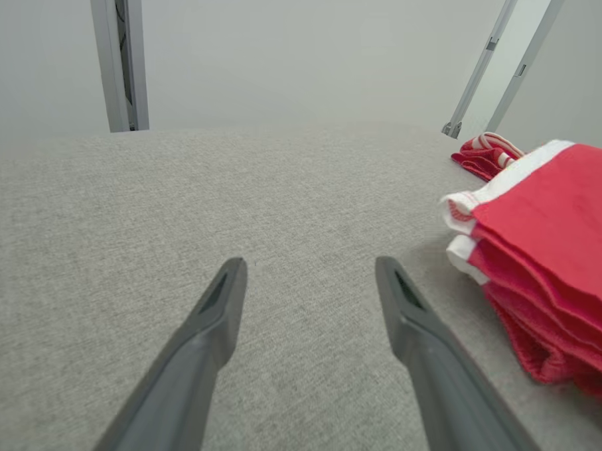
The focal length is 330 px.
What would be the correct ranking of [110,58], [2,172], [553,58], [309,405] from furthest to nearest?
[553,58] > [110,58] > [2,172] > [309,405]

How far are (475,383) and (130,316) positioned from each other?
0.408 feet

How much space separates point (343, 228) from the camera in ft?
0.695

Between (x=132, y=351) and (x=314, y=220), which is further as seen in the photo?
(x=314, y=220)

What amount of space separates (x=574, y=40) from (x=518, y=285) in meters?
0.965

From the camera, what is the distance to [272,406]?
117 mm

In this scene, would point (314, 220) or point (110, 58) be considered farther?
point (110, 58)

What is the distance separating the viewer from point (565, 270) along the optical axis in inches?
5.58

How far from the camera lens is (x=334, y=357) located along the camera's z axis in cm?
13.7

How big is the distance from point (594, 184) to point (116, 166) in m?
0.305

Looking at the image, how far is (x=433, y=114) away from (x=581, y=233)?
912 millimetres

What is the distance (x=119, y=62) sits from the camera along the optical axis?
0.463 meters

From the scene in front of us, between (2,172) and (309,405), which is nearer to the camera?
(309,405)

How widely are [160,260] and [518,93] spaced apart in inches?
41.71

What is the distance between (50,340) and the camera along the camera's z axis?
12.0 cm

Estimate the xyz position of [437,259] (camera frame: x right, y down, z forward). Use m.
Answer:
(0.088, 0.022, 0.206)

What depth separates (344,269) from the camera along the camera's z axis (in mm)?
179

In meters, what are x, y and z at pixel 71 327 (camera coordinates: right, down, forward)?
(-0.086, 0.039, 0.125)

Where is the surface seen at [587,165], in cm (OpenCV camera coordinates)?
(18.3, -3.8, 19.6)

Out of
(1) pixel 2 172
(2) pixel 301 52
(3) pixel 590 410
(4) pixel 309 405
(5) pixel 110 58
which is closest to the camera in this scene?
(4) pixel 309 405

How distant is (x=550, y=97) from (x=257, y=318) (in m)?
1.023

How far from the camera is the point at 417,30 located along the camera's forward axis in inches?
28.88

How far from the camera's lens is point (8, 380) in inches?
4.23
